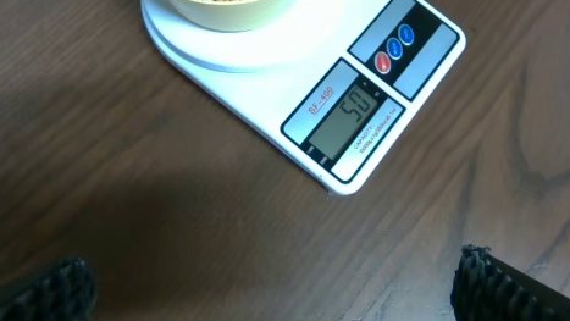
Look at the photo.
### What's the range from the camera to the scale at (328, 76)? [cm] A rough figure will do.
About 26 centimetres

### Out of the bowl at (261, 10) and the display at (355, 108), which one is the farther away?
The display

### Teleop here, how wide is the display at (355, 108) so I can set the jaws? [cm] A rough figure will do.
About 2 centimetres

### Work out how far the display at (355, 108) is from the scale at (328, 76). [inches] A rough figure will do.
About 1 inch

